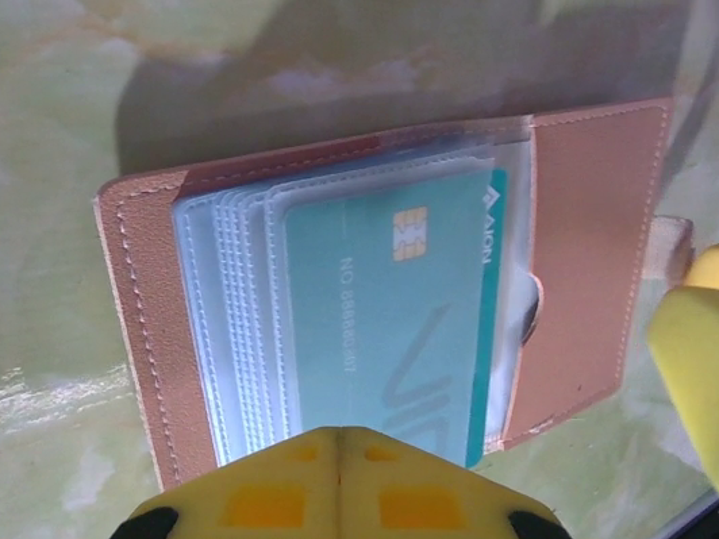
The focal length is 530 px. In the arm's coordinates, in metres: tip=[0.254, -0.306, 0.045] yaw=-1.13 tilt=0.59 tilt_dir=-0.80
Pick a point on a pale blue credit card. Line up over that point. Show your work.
Pale blue credit card: at (385, 264)
Spot straight below the gripper: (303, 385)
Error right in the image ≈ 0.018 m
Error up in the image ≈ 0.022 m
Image right, in the arm's axes = (cos(yaw), sin(yaw)) = (cos(-1.13), sin(-1.13)) = (0.427, -0.904)
Image up, in the arm's axes = (-sin(yaw), cos(yaw)) = (0.904, 0.427)
Move = error right × image right + error up × image up = 0.018 × (0.427, -0.904) + 0.022 × (0.904, 0.427) = (0.028, -0.007) m
Target = tip + move = (0.254, -0.306) + (0.028, -0.007) = (0.282, -0.313) m
Distance to move = √(0.028² + (-0.007)²) = 0.029 m
Lined up before moving (within 0.02 m)? 0.029 ≥ 0.02, so no
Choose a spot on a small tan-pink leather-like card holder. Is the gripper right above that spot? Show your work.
Small tan-pink leather-like card holder: at (596, 156)
Spot straight below the gripper: (303, 385)
Error right in the image ≈ 0.097 m
Error up in the image ≈ 0.038 m
Image right, in the arm's axes = (cos(yaw), sin(yaw)) = (cos(-1.13), sin(-1.13)) = (0.427, -0.904)
Image up, in the arm's axes = (-sin(yaw), cos(yaw)) = (0.904, 0.427)
Move = error right × image right + error up × image up = 0.097 × (0.427, -0.904) + 0.038 × (0.904, 0.427) = (0.076, -0.071) m
Target = tip + move = (0.254, -0.306) + (0.076, -0.071) = (0.330, -0.377) m
Distance to move = √(0.076² + (-0.071)²) = 0.104 m
Lined up (within 0.02 m)? 0.104 ≥ 0.02, so no
